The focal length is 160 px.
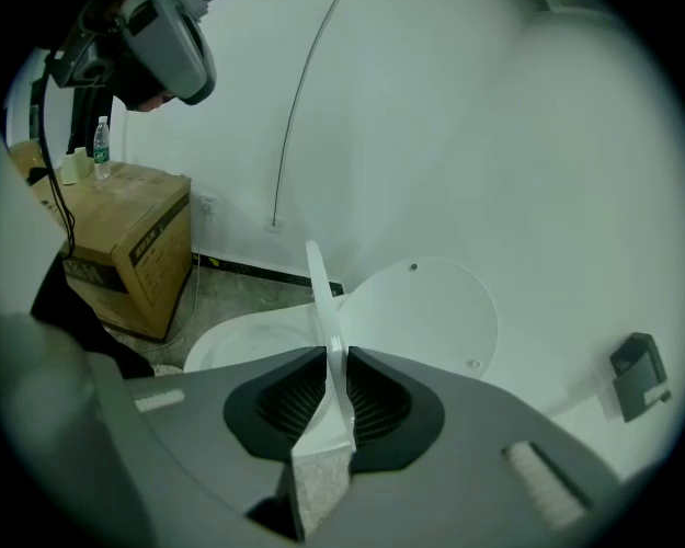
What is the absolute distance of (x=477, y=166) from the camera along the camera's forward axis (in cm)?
50.0

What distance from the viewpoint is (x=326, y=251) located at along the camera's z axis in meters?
0.99

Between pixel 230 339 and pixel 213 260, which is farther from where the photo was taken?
pixel 213 260

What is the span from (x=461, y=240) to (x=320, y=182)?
642mm

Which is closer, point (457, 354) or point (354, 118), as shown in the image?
point (457, 354)

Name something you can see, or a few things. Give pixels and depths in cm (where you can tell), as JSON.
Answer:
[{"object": "white ceramic bowl", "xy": [236, 339], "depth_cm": 41.1}, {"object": "thin white plastic toilet seat", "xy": [324, 311]}, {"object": "upright oval white lid", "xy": [427, 322], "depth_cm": 33.1}]

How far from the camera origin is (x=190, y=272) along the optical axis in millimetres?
719

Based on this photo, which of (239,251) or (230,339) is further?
(239,251)

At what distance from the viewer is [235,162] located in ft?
1.72

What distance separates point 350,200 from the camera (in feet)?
2.58

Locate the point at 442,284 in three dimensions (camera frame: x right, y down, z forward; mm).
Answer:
(216, 23, 329)

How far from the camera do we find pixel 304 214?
78.0 cm

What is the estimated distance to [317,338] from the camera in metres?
0.46

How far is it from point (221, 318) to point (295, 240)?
1.836 feet

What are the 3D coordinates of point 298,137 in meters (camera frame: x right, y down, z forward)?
(-0.171, -0.536, 0.527)

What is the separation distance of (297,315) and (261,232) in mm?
532

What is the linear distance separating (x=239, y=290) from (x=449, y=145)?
1.37 m

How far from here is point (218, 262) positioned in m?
0.82
